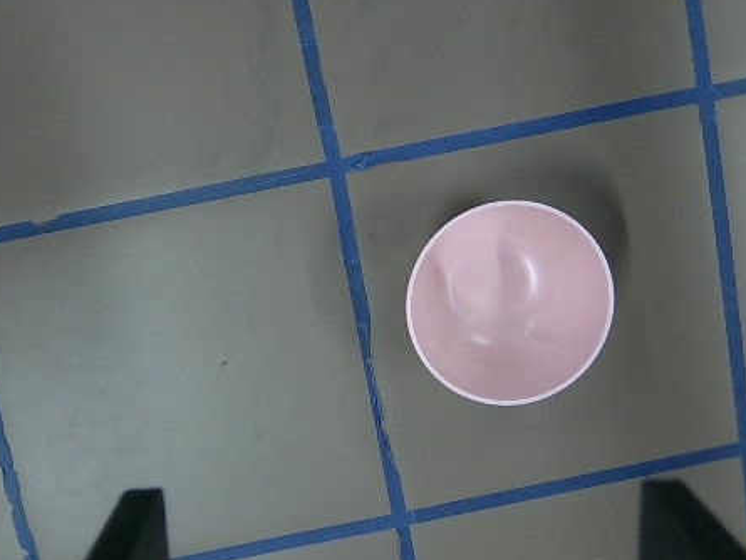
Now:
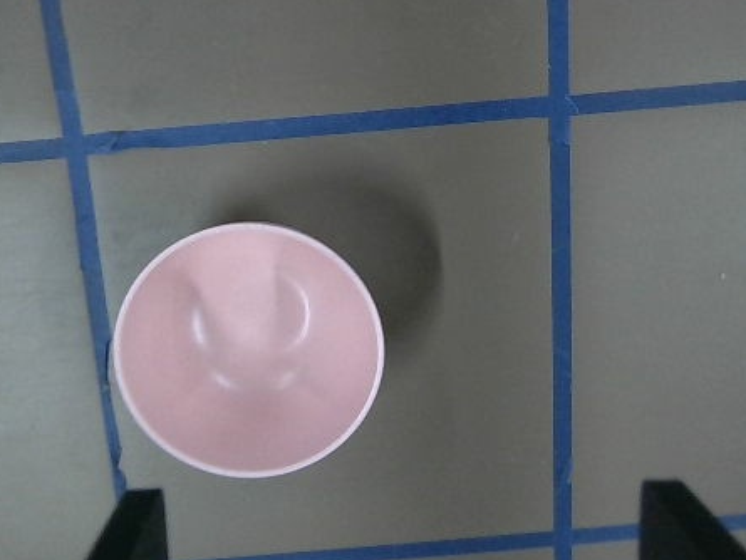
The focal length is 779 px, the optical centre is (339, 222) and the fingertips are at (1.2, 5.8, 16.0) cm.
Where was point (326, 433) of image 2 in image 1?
[570, 365]
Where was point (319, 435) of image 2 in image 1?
[564, 367]
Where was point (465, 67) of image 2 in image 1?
[630, 72]
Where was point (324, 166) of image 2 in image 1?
[529, 161]
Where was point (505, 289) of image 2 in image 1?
[679, 243]
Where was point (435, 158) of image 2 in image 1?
[614, 145]
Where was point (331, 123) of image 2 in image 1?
[531, 127]
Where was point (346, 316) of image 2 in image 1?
[573, 270]
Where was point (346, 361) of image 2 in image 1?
[576, 307]
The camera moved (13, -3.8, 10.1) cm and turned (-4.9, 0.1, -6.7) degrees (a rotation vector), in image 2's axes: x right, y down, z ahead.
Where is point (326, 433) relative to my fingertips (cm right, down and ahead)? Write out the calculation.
In image 1: (570, 365)
Lens distortion: small
Without the rotation = (570, 365) rotated by (4.9, -0.1, 6.7) degrees = (551, 323)
Shift in x = 551 - 326 = 225 px
Pixels from centre = 551 - 339 = 212 px
Depth = (focal length · move right - pixels from centre · move ahead) / shift = (779 · 13 - 212 · 10.1) / 225 = (10127 - 2141.2) / 225 = 7985.8 / 225 = 35.5 cm
Right of the camera = (x - centre x) · depth / focal length = (326 - 339) · 35.5 / 779 = -0.6 cm
Down from the camera = (y - centre y) · depth / focal length = (433 - 222) · 35.5 / 779 = 9.6 cm
From the fingertips = (right, down, depth) - fingertips = (-0.6, 9.6, 35.5) - (1.2, 5.8, 16.0) = (-1.8, 3.8, 19.5) cm
Is that point where the fingertips would close? no
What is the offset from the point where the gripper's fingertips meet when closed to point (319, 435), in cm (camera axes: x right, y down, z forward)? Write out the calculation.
In image 1: (564, 367)
Lens distortion: small
Without the rotation = (564, 367) rotated by (4.9, -0.1, 6.7) degrees = (545, 324)
Shift in x = 545 - 319 = 226 px
Pixels from centre = 545 - 339 = 206 px
Depth = (focal length · move right - pixels from centre · move ahead) / shift = (779 · 13 - 206 · 10.1) / 226 = (10127 - 2080.6) / 226 = 8046.4 / 226 = 35.6 cm
Right of the camera = (x - centre x) · depth / focal length = (319 - 339) · 35.6 / 779 = -0.9 cm
Down from the camera = (y - centre y) · depth / focal length = (435 - 222) · 35.6 / 779 = 9.7 cm
From the fingertips = (right, down, depth) - fingertips = (-0.9, 9.7, 35.6) - (1.2, 5.8, 16.0) = (-2.1, 3.9, 19.6) cm
Is that point where the fingertips would close? no
